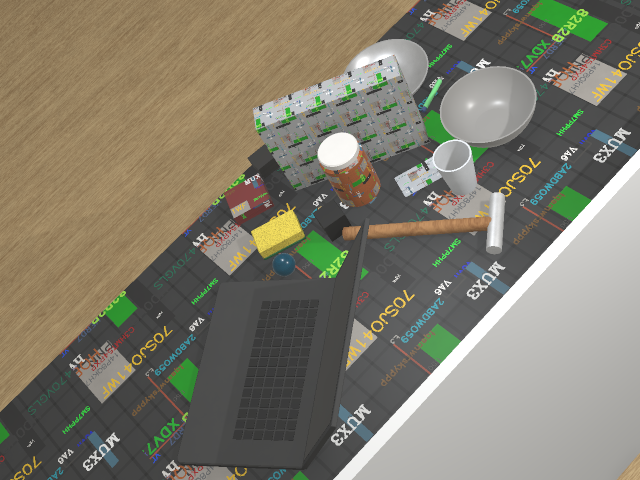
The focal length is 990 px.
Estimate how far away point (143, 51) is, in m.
3.354
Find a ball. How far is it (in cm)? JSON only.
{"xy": [283, 264], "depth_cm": 179.0}
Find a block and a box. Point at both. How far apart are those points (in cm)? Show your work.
Block: at (263, 161), depth ≈ 195.6 cm
Box: at (342, 108), depth ≈ 176.4 cm
Offset in the image plane ≈ 17.1 cm
Depth offset = 195.6 - 176.4 = 19.2 cm
Distance = √(offset in the image plane² + depth offset²) = √(17.1² + 19.2²) = 25.7 cm
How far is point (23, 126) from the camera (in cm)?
336.8
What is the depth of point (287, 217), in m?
1.858
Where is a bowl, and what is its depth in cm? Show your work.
Pixel: (488, 106)
Edge pixels: (456, 139), (522, 73)
Size in pixels = √((522 - 456)² + (139 - 73)²) = 93 px
Physical size ≈ 16.9 cm
Depth = focal length × physical size / size in pixels = 990 × 16.9 / 93 = 179.9 cm
